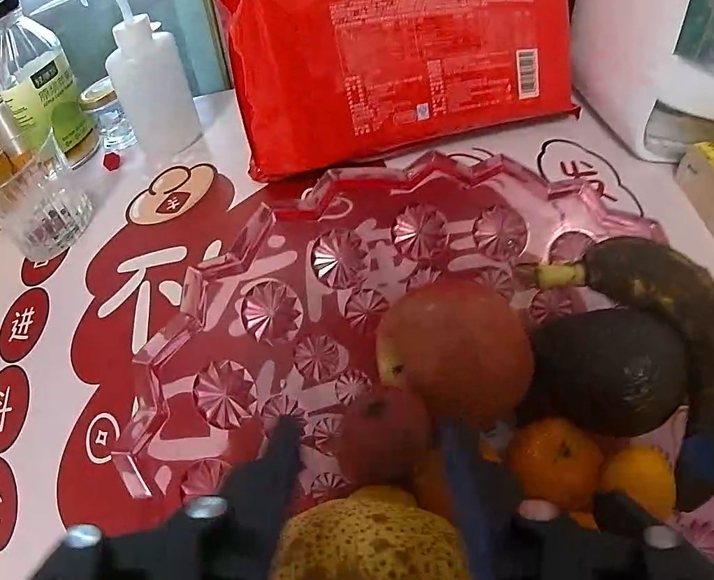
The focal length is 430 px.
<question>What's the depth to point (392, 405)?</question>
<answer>~16.6 centimetres</answer>
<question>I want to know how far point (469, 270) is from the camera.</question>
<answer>~22.0 centimetres</answer>
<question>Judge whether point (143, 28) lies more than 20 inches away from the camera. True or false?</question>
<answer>false</answer>
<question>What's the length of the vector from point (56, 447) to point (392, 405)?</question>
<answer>~20.1 centimetres</answer>
